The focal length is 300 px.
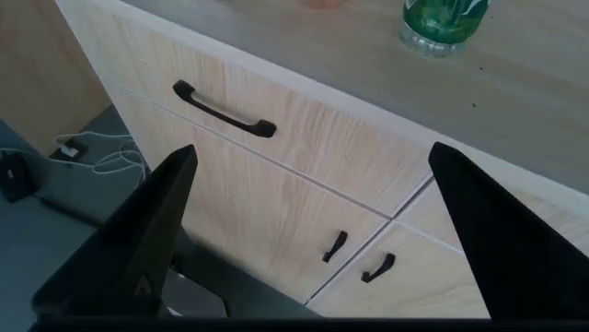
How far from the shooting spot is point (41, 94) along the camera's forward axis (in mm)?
1145

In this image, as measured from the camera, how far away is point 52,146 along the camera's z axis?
50.51 inches

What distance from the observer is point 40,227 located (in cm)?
113.1

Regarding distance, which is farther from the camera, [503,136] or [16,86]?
[16,86]

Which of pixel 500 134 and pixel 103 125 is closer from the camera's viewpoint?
pixel 500 134

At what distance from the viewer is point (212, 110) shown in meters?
0.314

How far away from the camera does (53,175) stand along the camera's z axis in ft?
3.987

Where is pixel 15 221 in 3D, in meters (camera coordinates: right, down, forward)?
(-1.059, 0.208, 1.136)

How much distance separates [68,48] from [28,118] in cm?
30.9

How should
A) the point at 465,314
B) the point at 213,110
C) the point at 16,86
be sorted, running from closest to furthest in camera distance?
the point at 213,110 < the point at 465,314 < the point at 16,86

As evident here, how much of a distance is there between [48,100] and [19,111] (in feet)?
0.333

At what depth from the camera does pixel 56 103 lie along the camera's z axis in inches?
47.66

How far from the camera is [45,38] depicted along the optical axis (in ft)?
3.500

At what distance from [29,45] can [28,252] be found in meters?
0.733

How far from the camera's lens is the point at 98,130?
129.8 cm

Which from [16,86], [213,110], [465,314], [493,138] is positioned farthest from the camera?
[16,86]

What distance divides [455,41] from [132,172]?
48.70 inches

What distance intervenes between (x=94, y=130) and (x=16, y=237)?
19.18 inches

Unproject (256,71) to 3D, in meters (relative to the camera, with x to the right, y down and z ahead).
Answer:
(-0.033, -0.084, 0.264)

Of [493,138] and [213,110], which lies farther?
[213,110]

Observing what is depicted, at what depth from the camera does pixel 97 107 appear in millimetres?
1391

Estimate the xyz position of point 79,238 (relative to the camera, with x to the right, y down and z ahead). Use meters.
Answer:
(-0.799, 0.266, 1.115)

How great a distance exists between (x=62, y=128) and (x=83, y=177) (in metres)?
0.269
